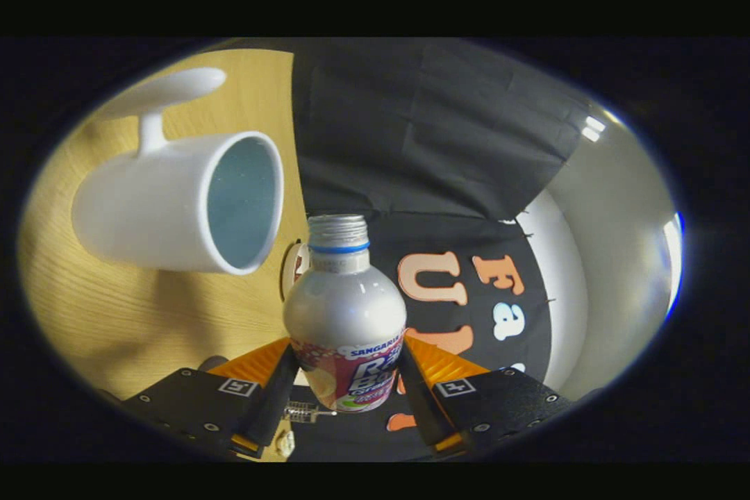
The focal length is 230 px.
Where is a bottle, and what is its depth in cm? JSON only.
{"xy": [344, 304], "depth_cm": 9.5}
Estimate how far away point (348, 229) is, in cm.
9.6
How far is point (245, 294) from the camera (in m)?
0.320
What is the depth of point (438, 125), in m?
0.581
